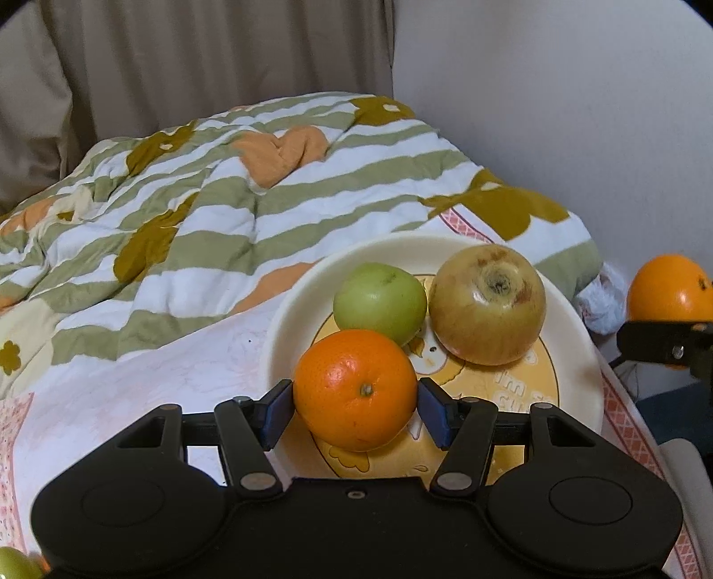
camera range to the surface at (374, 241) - 0.22 m
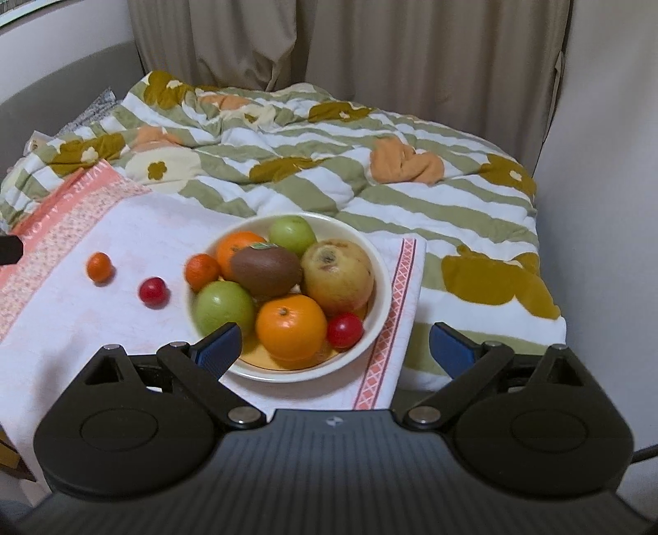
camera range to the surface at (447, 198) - 0.75 m
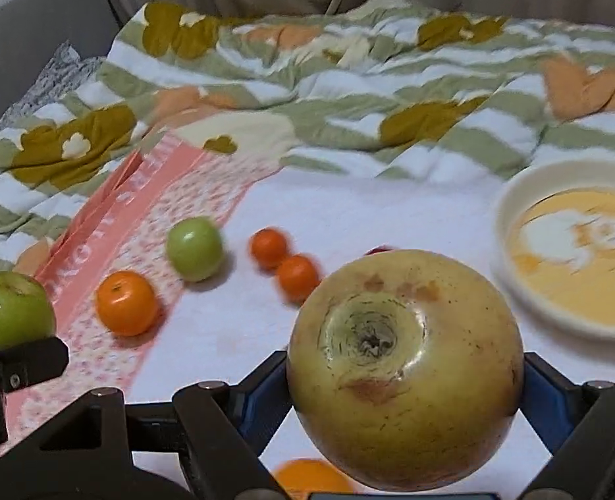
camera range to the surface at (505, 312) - 0.11 m
